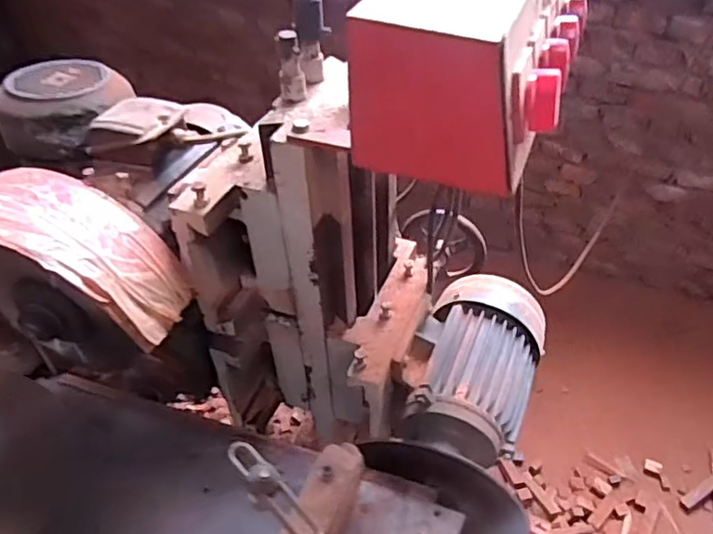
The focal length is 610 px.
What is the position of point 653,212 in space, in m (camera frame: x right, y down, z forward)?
(0.892, -0.163, 1.747)

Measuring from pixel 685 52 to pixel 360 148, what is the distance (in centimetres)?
128.0

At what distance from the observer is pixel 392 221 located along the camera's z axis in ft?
2.812

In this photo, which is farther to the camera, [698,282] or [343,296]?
[698,282]

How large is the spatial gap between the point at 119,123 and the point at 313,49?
22.2 centimetres

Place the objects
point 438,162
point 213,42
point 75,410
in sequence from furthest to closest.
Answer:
point 213,42 > point 75,410 > point 438,162

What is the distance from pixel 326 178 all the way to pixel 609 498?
117.3 centimetres

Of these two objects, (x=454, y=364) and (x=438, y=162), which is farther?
(x=454, y=364)

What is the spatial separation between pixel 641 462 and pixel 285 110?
4.281ft

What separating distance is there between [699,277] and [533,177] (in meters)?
0.615

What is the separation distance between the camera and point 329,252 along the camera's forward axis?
0.696 meters

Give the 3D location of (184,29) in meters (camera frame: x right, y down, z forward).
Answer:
(-0.536, -0.758, 2.157)

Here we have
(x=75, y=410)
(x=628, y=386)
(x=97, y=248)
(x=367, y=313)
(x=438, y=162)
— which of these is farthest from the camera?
(x=628, y=386)

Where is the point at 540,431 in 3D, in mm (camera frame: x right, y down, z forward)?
(487, 435, 1530)

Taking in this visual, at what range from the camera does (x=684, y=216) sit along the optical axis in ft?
5.620

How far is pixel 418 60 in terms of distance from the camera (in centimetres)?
47.9

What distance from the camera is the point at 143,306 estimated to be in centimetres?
59.8

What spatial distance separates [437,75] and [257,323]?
426mm

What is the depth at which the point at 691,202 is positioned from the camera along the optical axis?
167.6 centimetres

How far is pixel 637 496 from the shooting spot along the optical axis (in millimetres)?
1390

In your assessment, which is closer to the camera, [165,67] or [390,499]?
[390,499]

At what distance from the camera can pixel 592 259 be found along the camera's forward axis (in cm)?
194.0

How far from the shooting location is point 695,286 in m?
1.812
